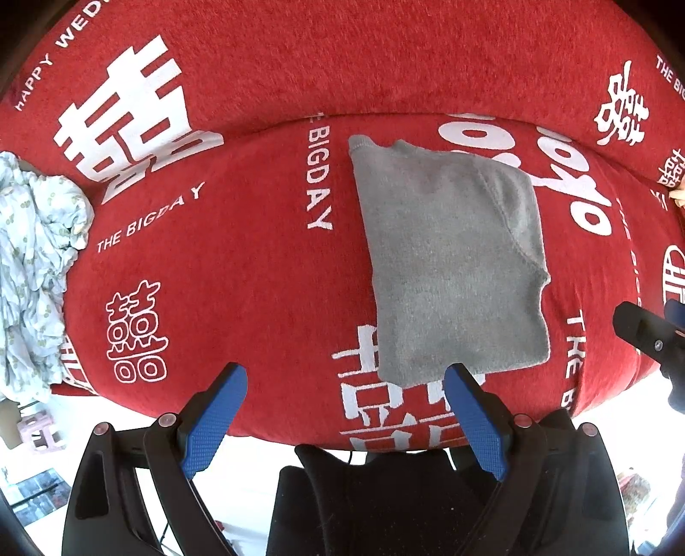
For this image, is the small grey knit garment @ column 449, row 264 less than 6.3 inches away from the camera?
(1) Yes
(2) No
2
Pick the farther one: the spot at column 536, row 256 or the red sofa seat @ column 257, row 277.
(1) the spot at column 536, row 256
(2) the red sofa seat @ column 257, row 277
2
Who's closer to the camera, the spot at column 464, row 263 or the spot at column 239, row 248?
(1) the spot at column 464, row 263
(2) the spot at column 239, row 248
1
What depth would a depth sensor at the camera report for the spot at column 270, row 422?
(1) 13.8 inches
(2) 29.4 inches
1
